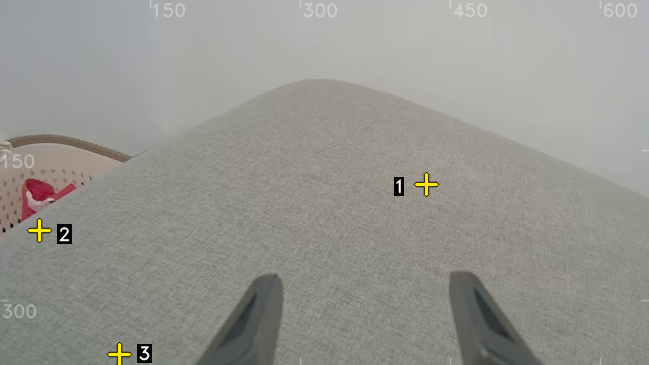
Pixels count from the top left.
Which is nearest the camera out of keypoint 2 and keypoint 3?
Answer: It's keypoint 3.
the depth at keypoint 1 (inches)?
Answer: The depth is 13.1 in.
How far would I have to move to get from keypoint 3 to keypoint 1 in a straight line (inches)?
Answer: ~9.3 in
